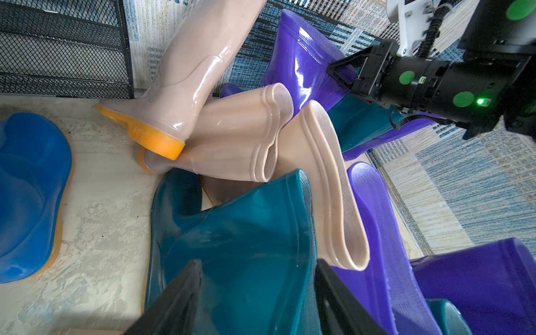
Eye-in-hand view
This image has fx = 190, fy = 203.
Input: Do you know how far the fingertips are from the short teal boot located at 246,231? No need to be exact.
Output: roughly 12 cm
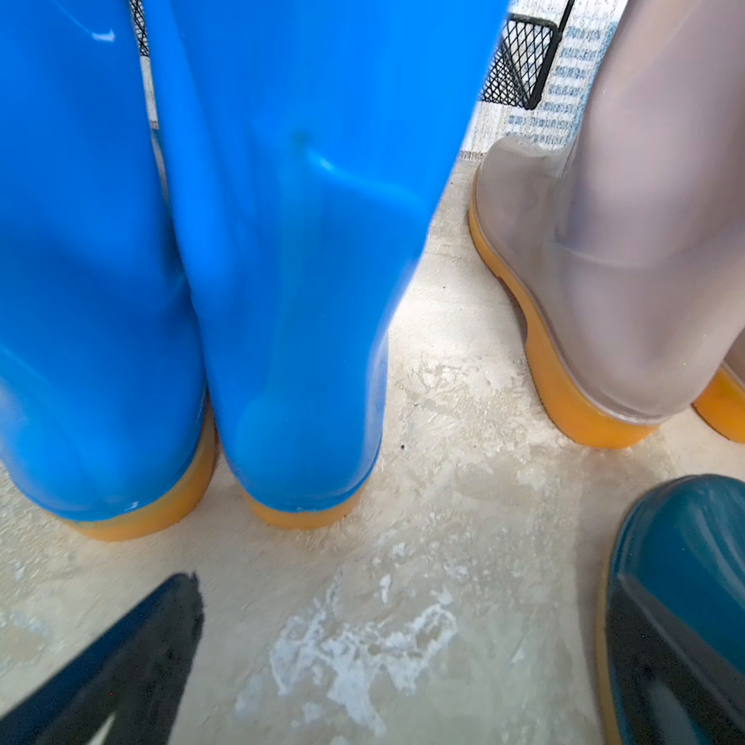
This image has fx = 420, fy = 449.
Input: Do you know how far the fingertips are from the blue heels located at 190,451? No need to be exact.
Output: roughly 10 cm
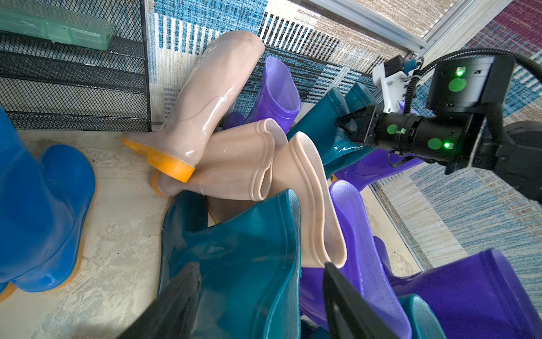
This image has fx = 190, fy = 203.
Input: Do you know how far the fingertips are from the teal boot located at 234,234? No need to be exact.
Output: roughly 18 cm
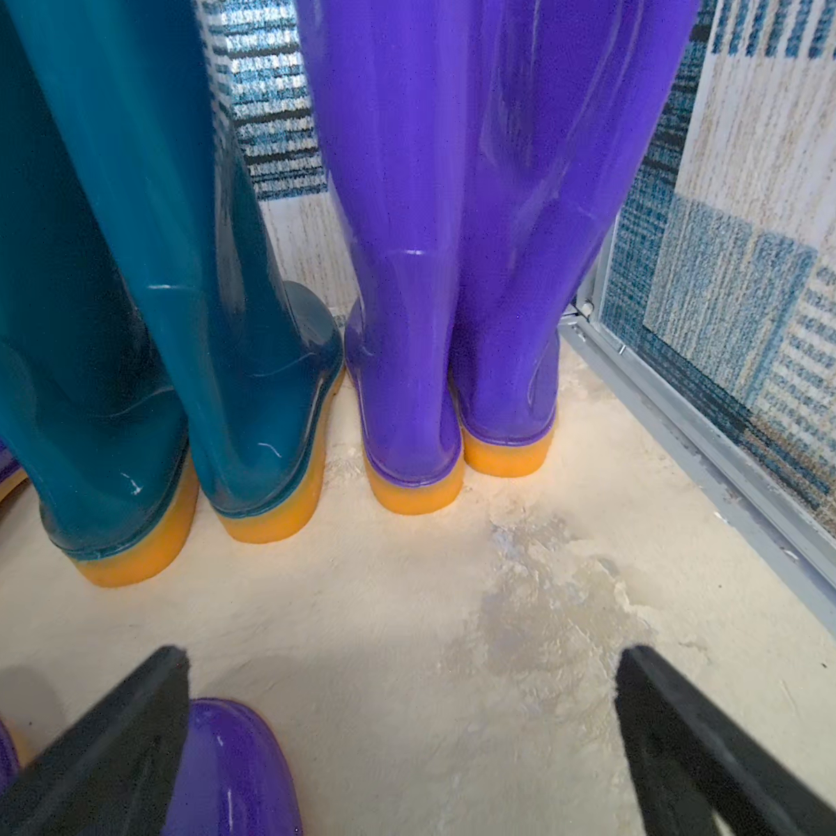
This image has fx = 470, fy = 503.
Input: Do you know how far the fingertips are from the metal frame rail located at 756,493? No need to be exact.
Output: roughly 30 cm
